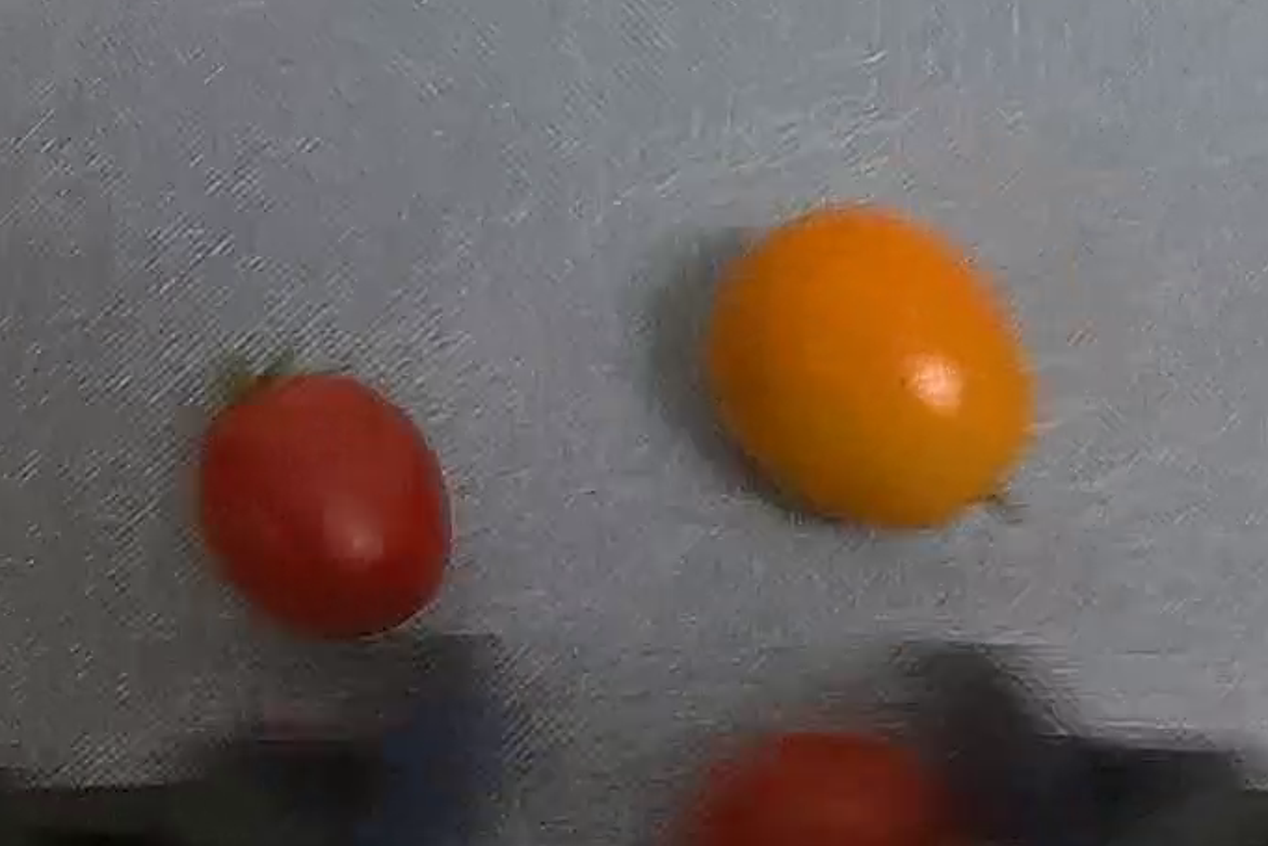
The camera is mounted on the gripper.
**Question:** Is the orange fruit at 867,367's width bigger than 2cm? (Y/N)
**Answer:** Y

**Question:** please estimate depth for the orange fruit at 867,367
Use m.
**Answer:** 0.158m

